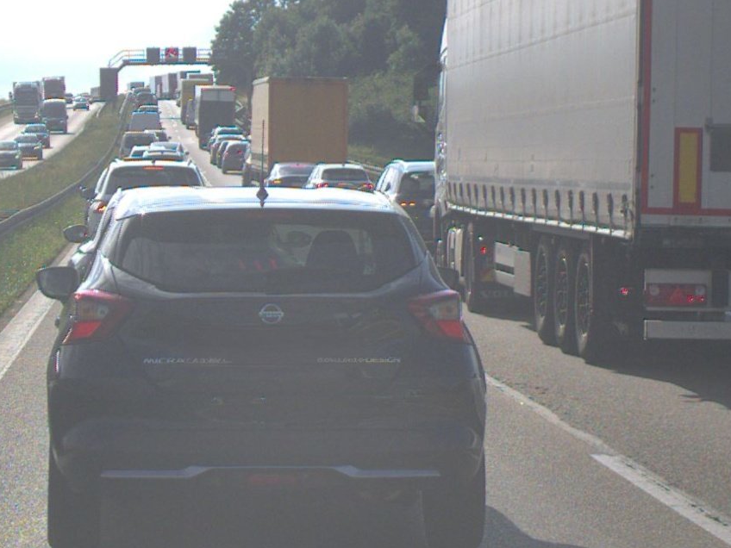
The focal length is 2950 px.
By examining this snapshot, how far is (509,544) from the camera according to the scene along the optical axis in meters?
11.6

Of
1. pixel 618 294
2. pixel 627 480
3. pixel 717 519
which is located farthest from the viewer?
pixel 618 294

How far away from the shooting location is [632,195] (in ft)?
70.3

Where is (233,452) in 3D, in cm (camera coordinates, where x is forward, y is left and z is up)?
(1107, 49, -67)

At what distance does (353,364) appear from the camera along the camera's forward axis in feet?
36.7

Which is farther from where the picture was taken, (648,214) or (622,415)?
(648,214)

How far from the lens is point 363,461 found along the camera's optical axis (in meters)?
11.1

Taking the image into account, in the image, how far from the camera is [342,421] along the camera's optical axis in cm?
1111

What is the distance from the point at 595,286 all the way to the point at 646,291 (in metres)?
4.31

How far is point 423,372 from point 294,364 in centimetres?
50

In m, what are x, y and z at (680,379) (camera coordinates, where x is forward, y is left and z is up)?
(22.11, -2.33, -0.77)

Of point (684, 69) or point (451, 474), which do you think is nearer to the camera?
point (451, 474)

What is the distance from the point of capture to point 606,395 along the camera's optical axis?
67.2 feet

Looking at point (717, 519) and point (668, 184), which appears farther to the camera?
point (668, 184)

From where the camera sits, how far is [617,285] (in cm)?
2374

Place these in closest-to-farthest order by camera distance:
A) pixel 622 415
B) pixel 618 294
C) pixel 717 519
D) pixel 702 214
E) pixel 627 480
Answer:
pixel 717 519 → pixel 627 480 → pixel 622 415 → pixel 702 214 → pixel 618 294

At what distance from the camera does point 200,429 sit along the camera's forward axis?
439 inches

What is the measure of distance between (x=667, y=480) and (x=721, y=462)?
107cm

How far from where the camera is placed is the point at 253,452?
11086 millimetres

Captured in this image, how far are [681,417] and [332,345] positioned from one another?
803 cm

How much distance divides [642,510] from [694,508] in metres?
0.24

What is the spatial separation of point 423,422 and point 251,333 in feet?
2.40

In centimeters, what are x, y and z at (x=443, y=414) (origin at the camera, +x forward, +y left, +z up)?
(1130, -29, -53)
